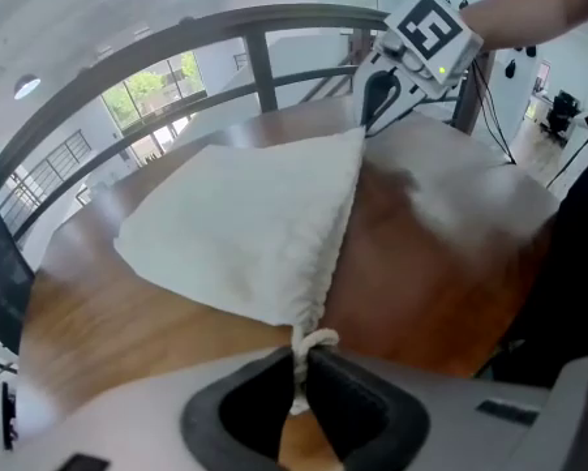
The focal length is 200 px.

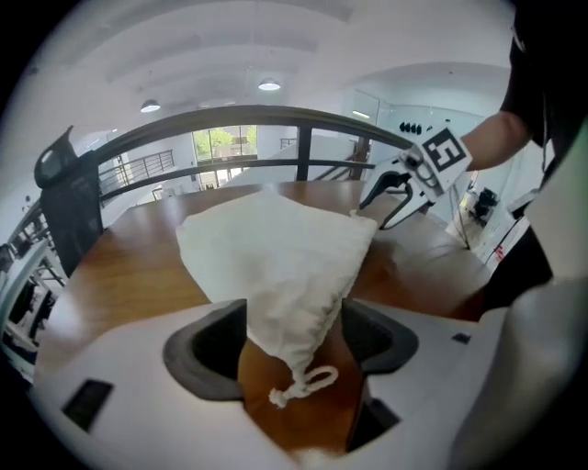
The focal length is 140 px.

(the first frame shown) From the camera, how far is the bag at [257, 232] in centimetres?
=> 19.8
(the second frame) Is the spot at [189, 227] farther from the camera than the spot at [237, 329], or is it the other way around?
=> spot at [189, 227]
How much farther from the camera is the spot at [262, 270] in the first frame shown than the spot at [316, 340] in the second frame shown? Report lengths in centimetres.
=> 6.1
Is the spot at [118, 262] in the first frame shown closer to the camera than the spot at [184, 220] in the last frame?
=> Yes
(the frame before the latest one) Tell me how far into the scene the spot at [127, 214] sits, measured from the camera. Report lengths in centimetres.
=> 27.9
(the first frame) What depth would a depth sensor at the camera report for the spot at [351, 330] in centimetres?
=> 13.5
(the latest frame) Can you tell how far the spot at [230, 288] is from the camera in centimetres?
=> 14.3
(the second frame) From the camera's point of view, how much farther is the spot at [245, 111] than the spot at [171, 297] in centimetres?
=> 27.3
